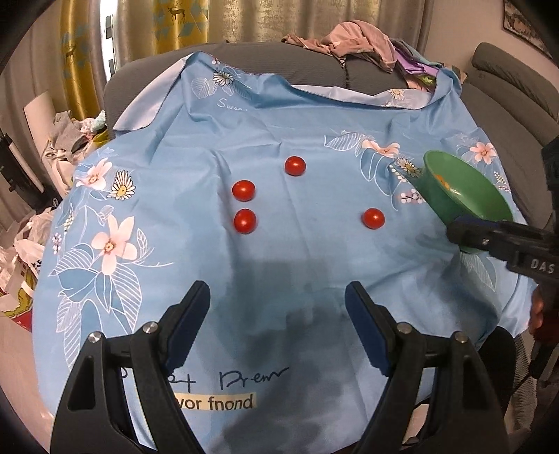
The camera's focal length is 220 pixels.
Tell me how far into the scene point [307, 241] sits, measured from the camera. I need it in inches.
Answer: 9.7
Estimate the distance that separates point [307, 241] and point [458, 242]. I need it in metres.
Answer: 0.163
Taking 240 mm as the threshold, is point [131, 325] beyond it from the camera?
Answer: no
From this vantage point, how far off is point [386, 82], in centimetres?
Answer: 55.9
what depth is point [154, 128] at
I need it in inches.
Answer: 15.1
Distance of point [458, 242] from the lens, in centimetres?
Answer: 12.9
